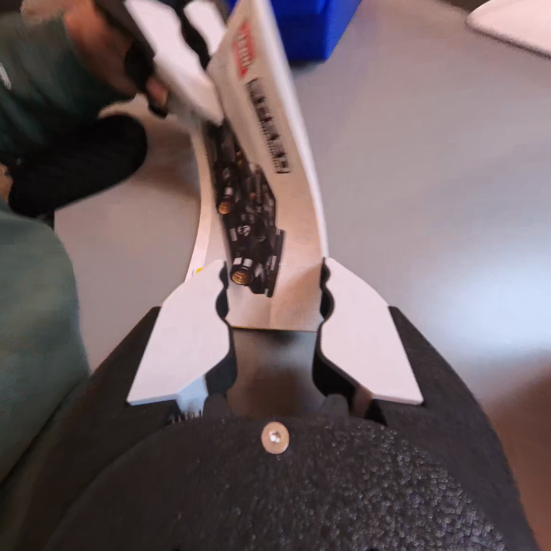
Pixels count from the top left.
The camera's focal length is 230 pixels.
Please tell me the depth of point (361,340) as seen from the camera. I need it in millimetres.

Around 77 millimetres.

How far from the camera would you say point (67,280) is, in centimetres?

It's about 22.8 centimetres away.

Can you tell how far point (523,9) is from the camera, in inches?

Depth: 10.2 inches.

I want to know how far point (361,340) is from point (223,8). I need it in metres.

About 0.274 metres, straight-line.

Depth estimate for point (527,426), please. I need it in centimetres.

Around 12.8 centimetres.

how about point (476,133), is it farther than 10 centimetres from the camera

Yes

